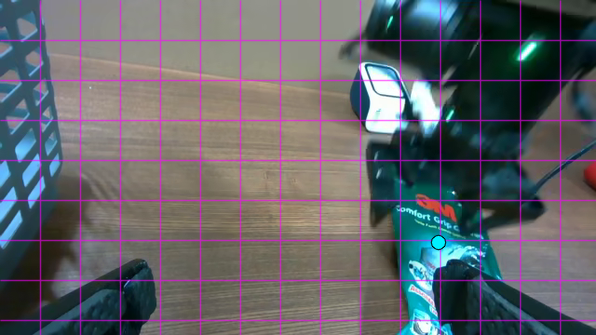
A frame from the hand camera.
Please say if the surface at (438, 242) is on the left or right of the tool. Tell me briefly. Looks like right.
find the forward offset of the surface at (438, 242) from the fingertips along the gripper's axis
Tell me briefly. Approximately 0.162 metres.
